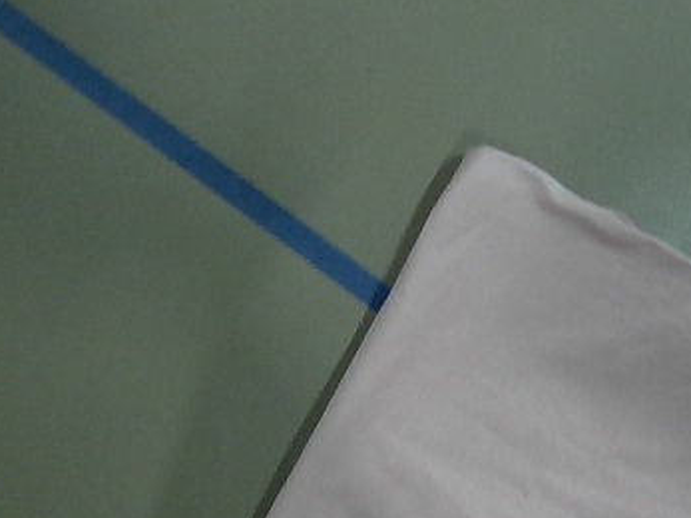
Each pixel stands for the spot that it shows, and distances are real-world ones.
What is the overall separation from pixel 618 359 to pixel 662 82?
11.3 cm

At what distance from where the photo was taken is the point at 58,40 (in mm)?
310

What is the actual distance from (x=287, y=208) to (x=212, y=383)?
6.4 centimetres

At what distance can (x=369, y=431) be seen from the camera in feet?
0.98

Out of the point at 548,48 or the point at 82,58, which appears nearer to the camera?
the point at 82,58

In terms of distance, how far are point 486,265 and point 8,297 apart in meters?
0.16

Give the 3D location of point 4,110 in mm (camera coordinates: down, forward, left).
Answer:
(-48, 300, 109)

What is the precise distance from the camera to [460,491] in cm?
30.3

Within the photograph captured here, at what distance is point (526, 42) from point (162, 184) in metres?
0.15

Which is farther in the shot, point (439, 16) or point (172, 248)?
point (439, 16)

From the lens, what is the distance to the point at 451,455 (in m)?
0.30

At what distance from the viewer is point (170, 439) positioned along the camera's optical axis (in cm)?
28.8

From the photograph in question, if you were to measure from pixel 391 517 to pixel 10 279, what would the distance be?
140 mm

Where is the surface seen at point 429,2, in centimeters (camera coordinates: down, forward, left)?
(-9.6, 34.5, -3.1)

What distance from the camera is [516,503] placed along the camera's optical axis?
30.7 cm

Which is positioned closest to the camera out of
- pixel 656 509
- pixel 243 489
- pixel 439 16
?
pixel 243 489

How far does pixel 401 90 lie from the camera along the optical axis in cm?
33.4

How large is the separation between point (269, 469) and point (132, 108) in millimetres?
126

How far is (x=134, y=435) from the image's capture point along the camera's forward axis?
0.29 meters

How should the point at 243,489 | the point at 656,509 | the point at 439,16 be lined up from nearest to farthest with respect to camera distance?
1. the point at 243,489
2. the point at 656,509
3. the point at 439,16

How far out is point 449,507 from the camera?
301mm

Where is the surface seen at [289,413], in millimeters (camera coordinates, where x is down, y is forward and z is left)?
(50, 299, 18)
